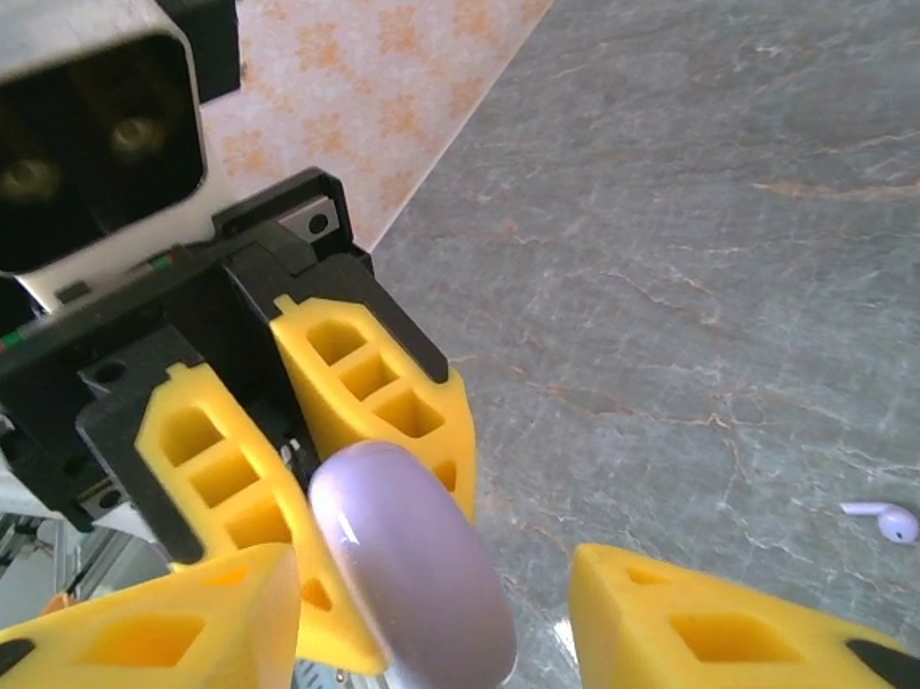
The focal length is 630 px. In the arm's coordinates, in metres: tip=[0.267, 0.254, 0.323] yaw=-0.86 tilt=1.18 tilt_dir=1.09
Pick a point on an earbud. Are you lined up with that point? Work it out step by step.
Earbud: pixel (898, 525)
Where the gripper would land if it went straight down: (444, 573)
Error right in the image ≈ 0.033 m
Error up in the image ≈ 0.066 m
Image right, in the arm's axes = (cos(yaw), sin(yaw)) = (cos(-0.86), sin(-0.86)) = (0.652, -0.758)
Image up, in the arm's axes = (-sin(yaw), cos(yaw)) = (0.758, 0.652)
Move = error right × image right + error up × image up = 0.033 × (0.652, -0.758) + 0.066 × (0.758, 0.652) = (0.072, 0.018) m
Target = tip + move = (0.267, 0.254) + (0.072, 0.018) = (0.339, 0.272) m
Distance to move = √(0.072² + 0.018²) = 0.074 m
Lined up (within 0.02 m)? 0.074 ≥ 0.02, so no
